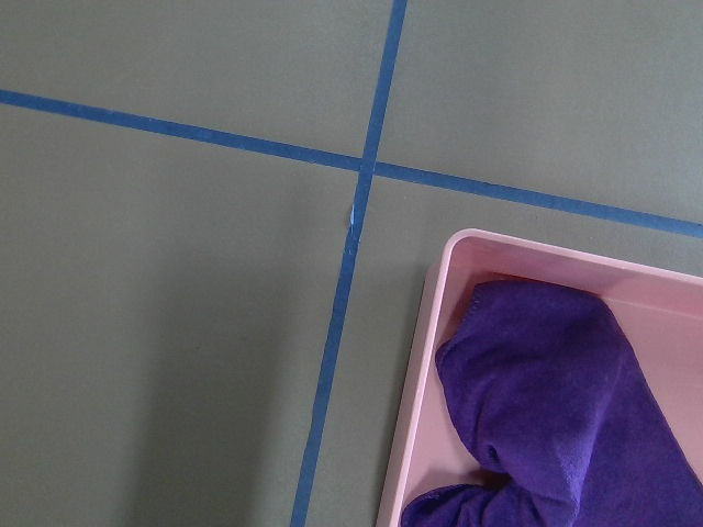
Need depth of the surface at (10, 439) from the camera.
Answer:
13.8 inches.
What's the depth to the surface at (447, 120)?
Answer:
14.5 inches.
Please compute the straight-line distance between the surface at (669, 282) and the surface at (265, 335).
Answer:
9.9 inches.
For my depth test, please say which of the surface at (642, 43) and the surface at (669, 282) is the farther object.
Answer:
The surface at (642, 43).
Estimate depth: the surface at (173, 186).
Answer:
14.3 inches.
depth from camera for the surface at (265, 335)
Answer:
14.1 inches.
